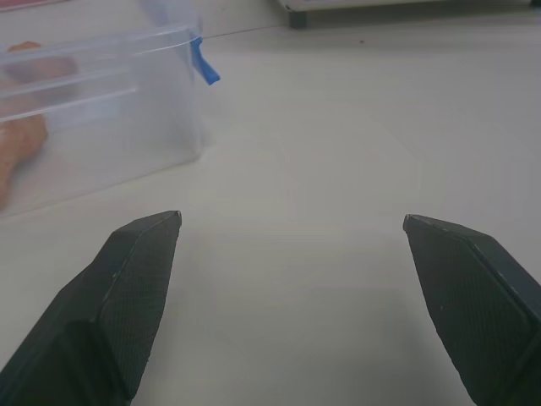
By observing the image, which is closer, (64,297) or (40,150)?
(64,297)

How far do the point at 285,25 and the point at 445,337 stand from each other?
302 millimetres

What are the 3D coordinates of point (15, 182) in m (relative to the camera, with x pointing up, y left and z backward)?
(0.011, 0.119, -0.153)

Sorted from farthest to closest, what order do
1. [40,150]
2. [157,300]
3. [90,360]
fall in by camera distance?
[40,150] > [157,300] > [90,360]

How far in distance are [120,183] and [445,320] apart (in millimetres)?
147

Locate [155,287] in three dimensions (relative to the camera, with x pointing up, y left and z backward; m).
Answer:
(-0.019, 0.027, -0.078)

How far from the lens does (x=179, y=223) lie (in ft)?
0.323

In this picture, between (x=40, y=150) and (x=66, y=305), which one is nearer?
(x=66, y=305)

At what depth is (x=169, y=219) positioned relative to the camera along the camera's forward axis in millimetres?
92

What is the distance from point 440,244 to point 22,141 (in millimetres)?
170

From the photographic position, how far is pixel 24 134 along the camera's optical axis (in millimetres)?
146

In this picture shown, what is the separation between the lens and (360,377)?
0.086 m

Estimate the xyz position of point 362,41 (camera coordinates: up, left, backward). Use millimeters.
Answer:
(134, -75, -271)

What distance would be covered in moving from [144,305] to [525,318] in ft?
0.239

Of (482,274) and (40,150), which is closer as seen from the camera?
(482,274)

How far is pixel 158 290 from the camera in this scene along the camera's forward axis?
0.263ft

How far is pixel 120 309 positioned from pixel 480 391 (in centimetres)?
7.3

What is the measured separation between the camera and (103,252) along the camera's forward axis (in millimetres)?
69

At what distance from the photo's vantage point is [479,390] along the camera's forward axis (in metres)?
0.066

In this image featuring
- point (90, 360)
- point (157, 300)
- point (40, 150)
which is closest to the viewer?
point (90, 360)

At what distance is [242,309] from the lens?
103mm

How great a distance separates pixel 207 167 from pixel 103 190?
5.1 cm

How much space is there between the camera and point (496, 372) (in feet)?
0.202
